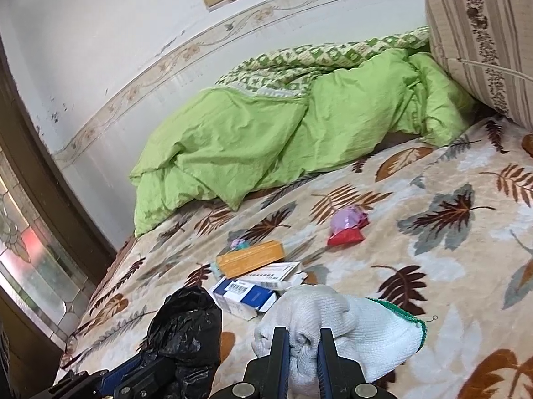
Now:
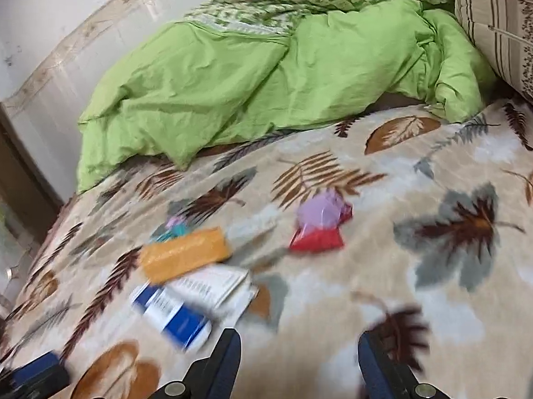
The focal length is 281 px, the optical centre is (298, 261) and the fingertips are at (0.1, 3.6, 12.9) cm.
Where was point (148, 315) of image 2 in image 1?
[227, 296]
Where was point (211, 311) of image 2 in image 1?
[276, 285]
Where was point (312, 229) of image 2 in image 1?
[341, 230]
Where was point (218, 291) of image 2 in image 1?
[279, 274]
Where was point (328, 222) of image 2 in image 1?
[351, 224]
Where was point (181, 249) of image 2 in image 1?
[249, 253]
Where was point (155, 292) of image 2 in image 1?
[231, 282]
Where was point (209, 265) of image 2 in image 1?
[270, 263]
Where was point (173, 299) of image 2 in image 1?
[246, 284]
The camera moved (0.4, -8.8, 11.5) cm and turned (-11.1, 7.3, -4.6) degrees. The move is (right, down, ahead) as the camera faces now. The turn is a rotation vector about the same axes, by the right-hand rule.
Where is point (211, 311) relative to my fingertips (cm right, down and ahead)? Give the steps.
In image 1: (276, 285)
Lens distortion: small
With the camera's turn undone = (276, 285) rotated by (11.1, -7.3, 4.6) degrees = (240, 227)
Parallax in y = 227 - 311 = -84 px
Pixels from centre = 227 - 261 = -34 px
Depth = (focal length × move down - pixels from centre × move ahead) / parallax = (281 × (-8.8) - (-34) × 11.5) / (-84) = (-2472.8 - (-391)) / (-84) = -2081.8 / (-84) = 24.8 cm
Right of the camera ≈ -8.1 cm
Down from the camera ≈ 4.7 cm
Offset = (right, down, depth) - fingertips = (-8.1, 4.7, 24.8) - (0.1, 3.6, 12.9) = (-8.2, 1.1, 11.9) cm
Is that point where the fingertips would close? no
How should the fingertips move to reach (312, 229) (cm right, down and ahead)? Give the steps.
In image 1: (341, 230)
Lens distortion: small
With the camera's turn undone = (341, 230) rotated by (11.1, -7.3, 4.6) degrees = (310, 176)
Parallax in y = 176 - 229 = -53 px
Pixels from centre = 176 - 261 = -85 px
Depth = (focal length × move down - pixels from centre × move ahead) / parallax = (281 × (-8.8) - (-85) × 11.5) / (-53) = (-2472.8 - (-977.5)) / (-53) = -1495.3 / (-53) = 28.2 cm
Right of the camera = (x - centre x) × depth / focal length = (312 - 298) × 28.2 / 281 = 1.4 cm
Down from the camera = (y - centre y) × depth / focal length = (229 - 261) × 28.2 / 281 = -3.2 cm
Offset = (right, down, depth) - fingertips = (1.4, -3.2, 28.2) - (0.1, 3.6, 12.9) = (1.3, -6.8, 15.3) cm
Is that point where the fingertips would close? no
